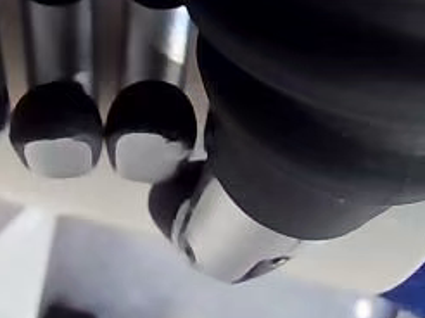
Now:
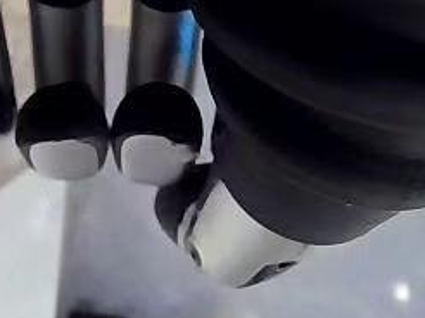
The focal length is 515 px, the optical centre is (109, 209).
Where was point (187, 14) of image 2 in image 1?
on the gripper
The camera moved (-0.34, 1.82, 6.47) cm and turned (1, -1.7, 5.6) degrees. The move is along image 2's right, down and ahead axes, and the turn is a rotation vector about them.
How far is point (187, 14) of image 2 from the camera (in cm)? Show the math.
Match in image 1: it moves with the camera, so can't triangulate
Depth by eye: about 10.3 cm
